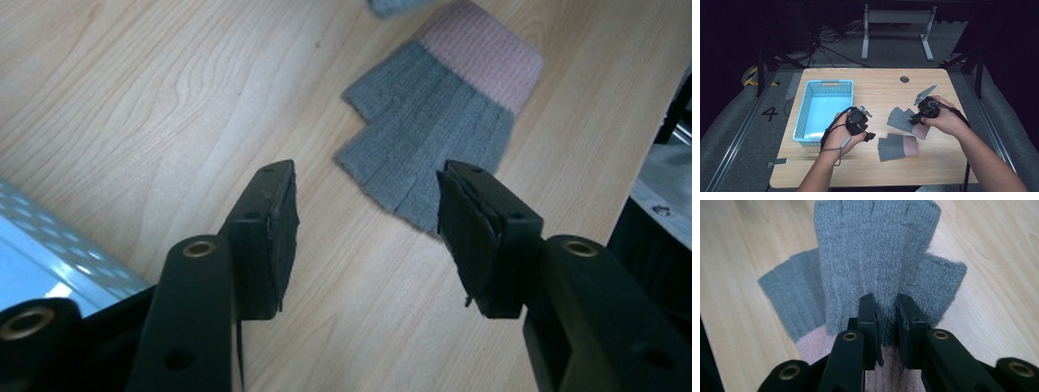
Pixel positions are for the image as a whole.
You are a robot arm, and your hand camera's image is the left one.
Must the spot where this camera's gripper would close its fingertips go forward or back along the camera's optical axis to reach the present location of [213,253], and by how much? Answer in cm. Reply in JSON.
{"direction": "back", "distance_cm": 3.4}

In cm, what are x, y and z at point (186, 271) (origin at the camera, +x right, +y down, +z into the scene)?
(-3.1, 1.5, 6.8)

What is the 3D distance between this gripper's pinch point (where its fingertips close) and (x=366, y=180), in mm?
108

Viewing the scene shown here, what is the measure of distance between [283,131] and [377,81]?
0.229 ft

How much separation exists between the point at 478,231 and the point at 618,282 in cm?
2.8

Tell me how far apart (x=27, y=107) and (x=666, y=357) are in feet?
0.921

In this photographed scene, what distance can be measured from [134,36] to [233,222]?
204mm

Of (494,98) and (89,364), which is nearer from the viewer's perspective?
(89,364)

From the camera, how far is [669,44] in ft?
0.933

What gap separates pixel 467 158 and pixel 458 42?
0.265 ft

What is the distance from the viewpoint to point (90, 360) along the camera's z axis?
61mm

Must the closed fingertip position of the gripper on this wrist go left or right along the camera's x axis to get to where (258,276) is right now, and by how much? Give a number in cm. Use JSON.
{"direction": "left", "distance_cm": 2.5}

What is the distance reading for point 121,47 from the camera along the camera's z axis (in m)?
0.215

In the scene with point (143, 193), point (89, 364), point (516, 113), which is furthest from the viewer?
point (516, 113)

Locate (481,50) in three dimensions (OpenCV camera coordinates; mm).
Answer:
(95, -102, 246)

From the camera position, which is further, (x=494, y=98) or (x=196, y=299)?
(x=494, y=98)

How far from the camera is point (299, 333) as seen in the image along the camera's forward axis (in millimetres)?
195

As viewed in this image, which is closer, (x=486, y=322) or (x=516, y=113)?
(x=486, y=322)

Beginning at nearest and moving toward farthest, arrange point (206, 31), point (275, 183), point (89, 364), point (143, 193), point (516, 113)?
point (89, 364), point (275, 183), point (143, 193), point (206, 31), point (516, 113)

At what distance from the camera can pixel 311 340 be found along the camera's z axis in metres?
0.195

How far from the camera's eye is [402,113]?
226mm

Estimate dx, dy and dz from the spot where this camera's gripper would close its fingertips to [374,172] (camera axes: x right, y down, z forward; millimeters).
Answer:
(13, -10, 109)

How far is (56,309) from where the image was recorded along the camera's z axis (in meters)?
0.060

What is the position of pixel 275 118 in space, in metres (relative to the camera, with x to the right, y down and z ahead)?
(-0.044, -0.048, 0.219)

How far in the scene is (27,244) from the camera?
0.110 m

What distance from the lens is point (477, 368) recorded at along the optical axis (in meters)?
0.205

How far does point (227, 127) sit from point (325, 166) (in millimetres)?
63
